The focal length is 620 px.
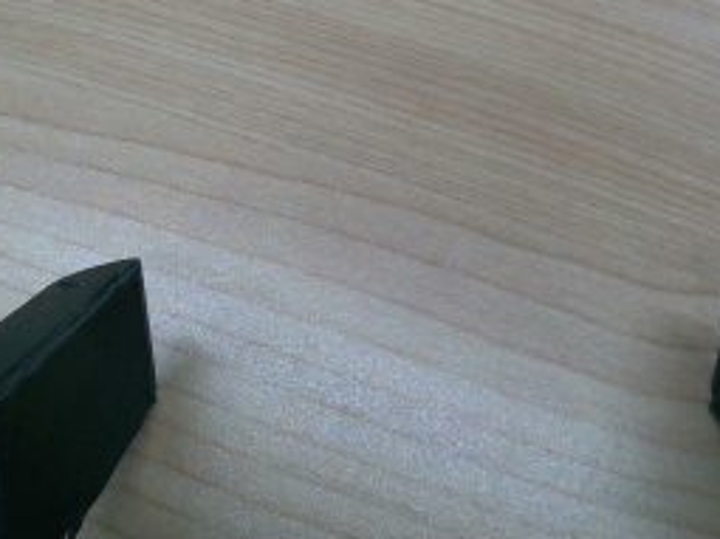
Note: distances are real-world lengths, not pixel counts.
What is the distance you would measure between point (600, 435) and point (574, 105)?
2.57 inches

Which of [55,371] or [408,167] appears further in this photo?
[408,167]

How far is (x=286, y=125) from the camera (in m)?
0.122

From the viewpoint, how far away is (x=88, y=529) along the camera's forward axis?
9.2 centimetres

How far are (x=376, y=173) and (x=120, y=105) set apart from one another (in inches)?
2.16

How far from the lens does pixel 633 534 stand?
0.089 meters

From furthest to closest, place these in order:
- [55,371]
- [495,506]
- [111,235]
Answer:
[111,235] → [495,506] → [55,371]

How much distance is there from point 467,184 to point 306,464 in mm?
57

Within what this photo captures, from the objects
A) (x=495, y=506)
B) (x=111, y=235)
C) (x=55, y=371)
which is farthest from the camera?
(x=111, y=235)

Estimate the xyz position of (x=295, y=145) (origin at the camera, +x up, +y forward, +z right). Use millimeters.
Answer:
(24, 120, -13)

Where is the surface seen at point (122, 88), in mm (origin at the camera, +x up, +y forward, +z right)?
(38, 127, -49)

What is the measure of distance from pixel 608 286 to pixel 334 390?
0.165 ft

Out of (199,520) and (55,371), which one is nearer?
(55,371)

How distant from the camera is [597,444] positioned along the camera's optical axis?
0.311 feet

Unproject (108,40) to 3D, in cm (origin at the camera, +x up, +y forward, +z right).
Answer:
(5.0, 13.3, -5.5)

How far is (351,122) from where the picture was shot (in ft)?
0.399

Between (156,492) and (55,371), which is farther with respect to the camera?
(156,492)

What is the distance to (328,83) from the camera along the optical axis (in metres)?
0.126

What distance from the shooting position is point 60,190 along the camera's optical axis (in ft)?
0.384

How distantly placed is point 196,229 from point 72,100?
0.043 metres

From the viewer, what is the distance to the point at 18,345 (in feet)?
0.205

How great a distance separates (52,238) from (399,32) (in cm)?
8.1

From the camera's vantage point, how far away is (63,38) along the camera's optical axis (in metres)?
0.133
